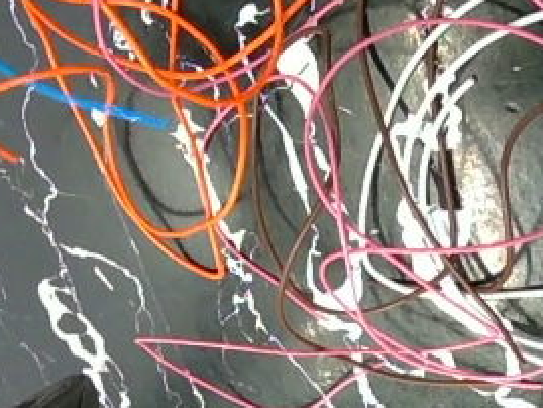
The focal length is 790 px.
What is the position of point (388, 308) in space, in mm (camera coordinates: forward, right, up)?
(239, 36, -32)

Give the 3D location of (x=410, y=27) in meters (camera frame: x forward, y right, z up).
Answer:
(0.185, 0.032, 0.040)

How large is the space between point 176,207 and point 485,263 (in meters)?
0.11

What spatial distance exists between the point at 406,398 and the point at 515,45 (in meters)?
0.12

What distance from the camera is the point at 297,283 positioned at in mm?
255

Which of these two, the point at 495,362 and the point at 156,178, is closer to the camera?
the point at 495,362

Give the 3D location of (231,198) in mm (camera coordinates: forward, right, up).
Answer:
(254, -12, 1)

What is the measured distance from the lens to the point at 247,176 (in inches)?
9.84

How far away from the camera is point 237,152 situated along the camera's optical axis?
0.25 metres

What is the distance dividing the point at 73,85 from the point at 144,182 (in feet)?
0.13

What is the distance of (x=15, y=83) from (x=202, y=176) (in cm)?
8.0

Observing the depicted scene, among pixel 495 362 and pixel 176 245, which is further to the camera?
pixel 176 245

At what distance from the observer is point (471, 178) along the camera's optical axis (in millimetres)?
211

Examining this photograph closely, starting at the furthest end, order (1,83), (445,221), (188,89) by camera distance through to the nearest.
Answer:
(1,83) > (188,89) > (445,221)

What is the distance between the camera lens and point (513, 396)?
0.753 ft

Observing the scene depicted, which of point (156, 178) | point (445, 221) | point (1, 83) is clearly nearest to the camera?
point (445, 221)

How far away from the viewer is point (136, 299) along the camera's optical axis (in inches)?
11.78

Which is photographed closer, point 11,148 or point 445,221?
point 445,221

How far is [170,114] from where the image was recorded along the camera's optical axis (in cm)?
25.6

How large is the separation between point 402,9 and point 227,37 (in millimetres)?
55

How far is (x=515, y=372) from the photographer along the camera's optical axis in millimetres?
225

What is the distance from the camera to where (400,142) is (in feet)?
0.72

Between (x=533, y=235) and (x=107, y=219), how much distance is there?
15.4 cm
